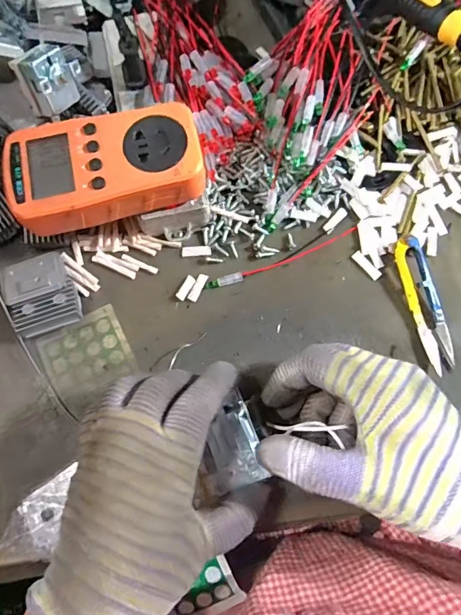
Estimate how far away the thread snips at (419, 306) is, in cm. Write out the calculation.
Edge pixels: (402, 238), (447, 371)
Actual span ≈ 10.2 cm
Span in pixels = √((447 - 402)² + (371 - 238)²) = 140 px
Focal length ≈ 420 px
Distance = focal length · actual span / span in pixels = 420 · 10.2 / 140 = 30.6 cm
